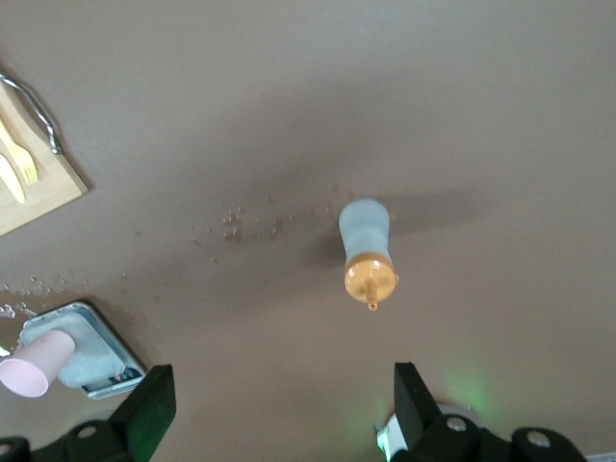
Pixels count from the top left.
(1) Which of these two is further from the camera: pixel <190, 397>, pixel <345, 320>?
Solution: pixel <190, 397>
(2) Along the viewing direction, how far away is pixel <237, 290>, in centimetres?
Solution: 61.0
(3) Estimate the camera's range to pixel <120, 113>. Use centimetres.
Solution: 49.4
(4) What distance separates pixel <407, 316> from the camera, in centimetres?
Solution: 60.2
